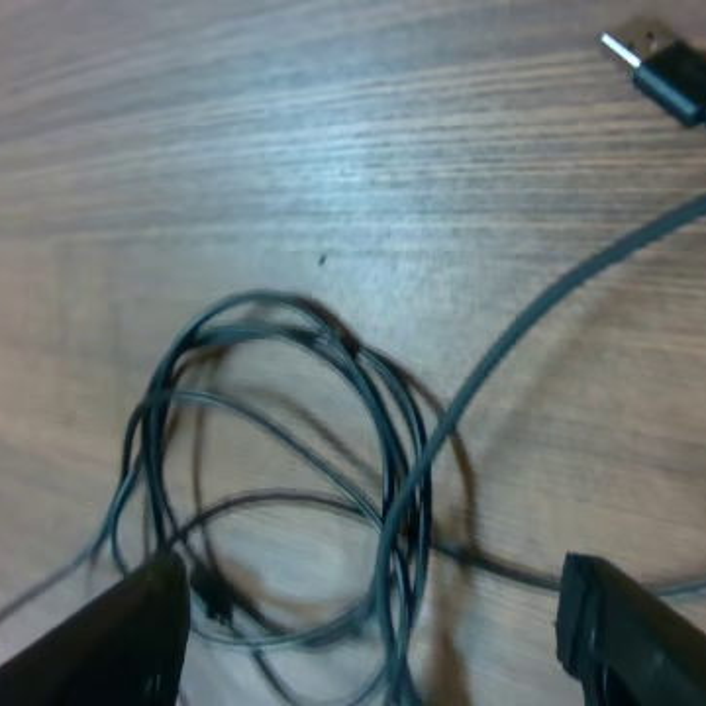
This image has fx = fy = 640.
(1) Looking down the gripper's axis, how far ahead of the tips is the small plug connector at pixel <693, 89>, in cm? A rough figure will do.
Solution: 8
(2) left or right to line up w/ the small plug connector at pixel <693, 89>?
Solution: right
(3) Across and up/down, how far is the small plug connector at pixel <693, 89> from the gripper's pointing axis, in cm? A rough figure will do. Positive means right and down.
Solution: 7, -7
